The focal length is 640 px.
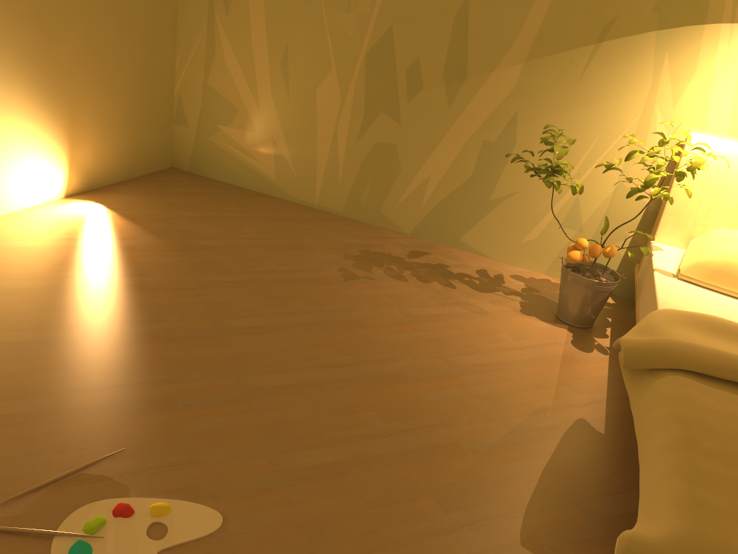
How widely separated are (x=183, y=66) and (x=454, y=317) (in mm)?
2297

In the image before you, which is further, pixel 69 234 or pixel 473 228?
pixel 473 228

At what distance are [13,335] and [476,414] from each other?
5.14 feet

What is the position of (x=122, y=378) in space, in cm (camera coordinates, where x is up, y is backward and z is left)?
(-32, -201, 77)

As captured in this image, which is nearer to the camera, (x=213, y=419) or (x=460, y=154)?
(x=213, y=419)

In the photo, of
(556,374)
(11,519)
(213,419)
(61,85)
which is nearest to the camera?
(11,519)

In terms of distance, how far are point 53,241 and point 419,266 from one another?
170 cm

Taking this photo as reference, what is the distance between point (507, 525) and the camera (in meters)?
1.70

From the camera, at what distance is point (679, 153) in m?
3.02

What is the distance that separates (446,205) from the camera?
11.5 feet

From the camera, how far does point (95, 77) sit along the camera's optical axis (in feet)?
10.7

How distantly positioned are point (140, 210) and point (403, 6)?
170cm

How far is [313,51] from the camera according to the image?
349 cm

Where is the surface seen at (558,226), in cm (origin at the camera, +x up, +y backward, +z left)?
(26, -333, -99)

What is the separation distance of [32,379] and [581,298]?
2.16 m

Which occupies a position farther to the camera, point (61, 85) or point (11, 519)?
point (61, 85)

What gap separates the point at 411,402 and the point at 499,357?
0.54 metres

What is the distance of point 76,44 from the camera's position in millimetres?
3089

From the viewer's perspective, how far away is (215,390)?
203 cm

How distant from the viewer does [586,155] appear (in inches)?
125

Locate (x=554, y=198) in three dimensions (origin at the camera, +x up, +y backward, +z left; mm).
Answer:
(406, -3289, -955)

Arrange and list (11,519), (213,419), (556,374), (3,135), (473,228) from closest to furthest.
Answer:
(11,519) → (213,419) → (556,374) → (3,135) → (473,228)

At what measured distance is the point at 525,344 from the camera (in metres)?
2.67
